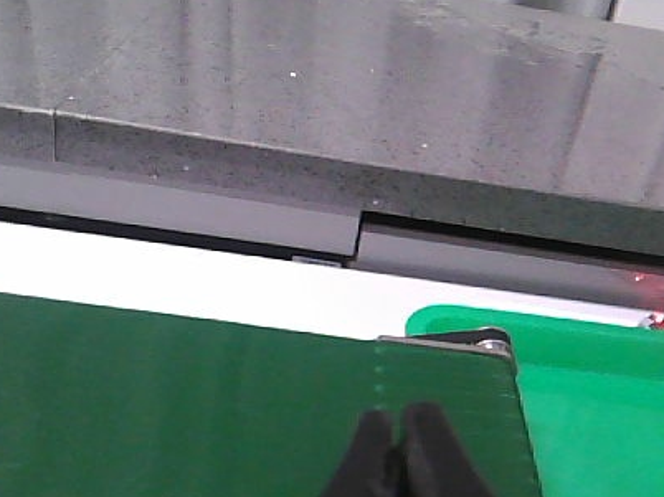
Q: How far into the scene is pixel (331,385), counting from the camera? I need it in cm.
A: I'd estimate 40.5 centimeters.
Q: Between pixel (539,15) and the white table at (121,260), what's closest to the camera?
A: The white table at (121,260) is the nearer one.
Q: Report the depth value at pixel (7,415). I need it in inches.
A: 14.2 inches or so.
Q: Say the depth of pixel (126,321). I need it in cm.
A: 42.6 centimeters or so.
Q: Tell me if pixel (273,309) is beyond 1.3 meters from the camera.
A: Nope
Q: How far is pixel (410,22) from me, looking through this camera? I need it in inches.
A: About 37.2 inches from the camera.
